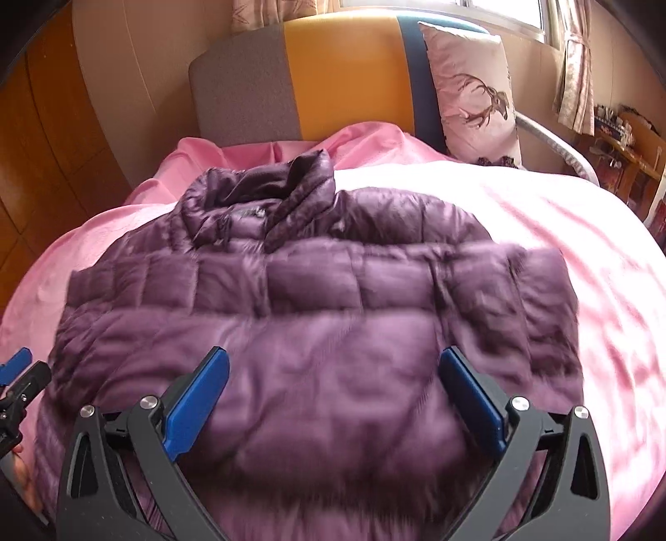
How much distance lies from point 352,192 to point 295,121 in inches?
27.41

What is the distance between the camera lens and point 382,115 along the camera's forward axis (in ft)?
2.310

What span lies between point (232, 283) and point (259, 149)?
75.4 centimetres

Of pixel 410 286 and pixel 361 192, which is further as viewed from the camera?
pixel 361 192

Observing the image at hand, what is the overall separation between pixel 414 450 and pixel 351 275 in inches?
3.94

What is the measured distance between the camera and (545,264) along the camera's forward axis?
5.00 inches

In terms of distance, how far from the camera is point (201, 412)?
79 millimetres

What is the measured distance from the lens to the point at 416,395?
0.319 ft

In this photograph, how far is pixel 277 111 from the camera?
2.287 ft

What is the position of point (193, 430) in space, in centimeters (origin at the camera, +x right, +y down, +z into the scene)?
(-5.0, 5.4, 7.0)

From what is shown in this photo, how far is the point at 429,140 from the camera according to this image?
2.375 ft

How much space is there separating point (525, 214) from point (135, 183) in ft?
5.620

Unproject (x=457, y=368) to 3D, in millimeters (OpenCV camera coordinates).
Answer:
(51, 36, 91)

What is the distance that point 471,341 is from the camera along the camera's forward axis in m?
0.116

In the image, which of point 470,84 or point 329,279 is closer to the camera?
point 329,279

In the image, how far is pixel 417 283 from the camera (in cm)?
14.2

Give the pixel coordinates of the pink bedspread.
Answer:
(583, 250)

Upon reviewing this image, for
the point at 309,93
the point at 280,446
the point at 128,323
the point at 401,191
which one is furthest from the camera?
the point at 309,93
